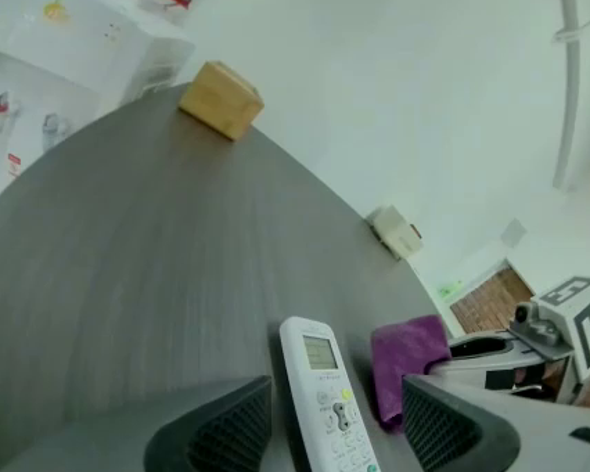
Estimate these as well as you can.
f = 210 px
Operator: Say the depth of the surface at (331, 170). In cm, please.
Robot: Its depth is about 70.4 centimetres.
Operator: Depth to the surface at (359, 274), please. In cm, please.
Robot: Roughly 35.7 centimetres.
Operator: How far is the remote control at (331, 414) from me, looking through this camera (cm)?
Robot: Maybe 9.4 centimetres.
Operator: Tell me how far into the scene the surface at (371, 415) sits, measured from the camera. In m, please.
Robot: That's 0.132 metres.
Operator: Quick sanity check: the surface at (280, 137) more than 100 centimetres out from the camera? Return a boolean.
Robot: False
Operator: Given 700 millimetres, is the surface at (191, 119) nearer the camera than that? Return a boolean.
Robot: True
